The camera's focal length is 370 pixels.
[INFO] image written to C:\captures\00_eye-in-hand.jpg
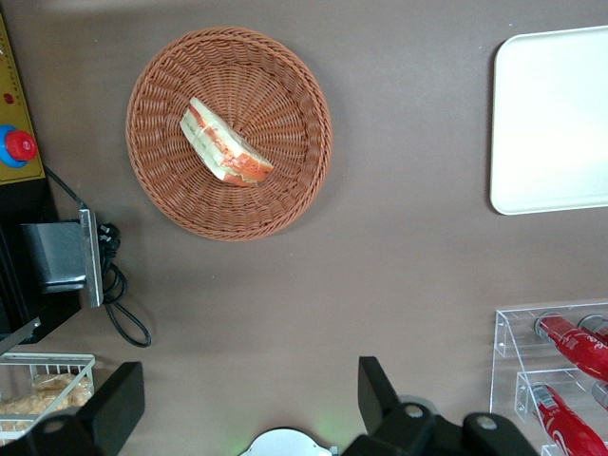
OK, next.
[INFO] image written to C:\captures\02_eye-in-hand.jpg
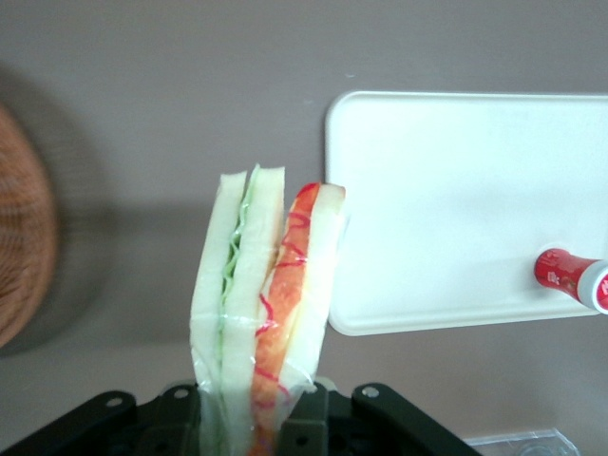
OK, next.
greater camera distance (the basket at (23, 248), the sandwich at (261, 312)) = the basket
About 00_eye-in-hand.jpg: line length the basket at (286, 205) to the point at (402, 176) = 0.191m
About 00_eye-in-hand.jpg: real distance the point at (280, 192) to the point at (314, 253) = 0.122m
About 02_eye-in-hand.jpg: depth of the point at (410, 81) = 0.384m
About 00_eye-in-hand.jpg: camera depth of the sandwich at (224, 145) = 0.469m
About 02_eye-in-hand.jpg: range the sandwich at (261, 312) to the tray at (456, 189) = 0.355m
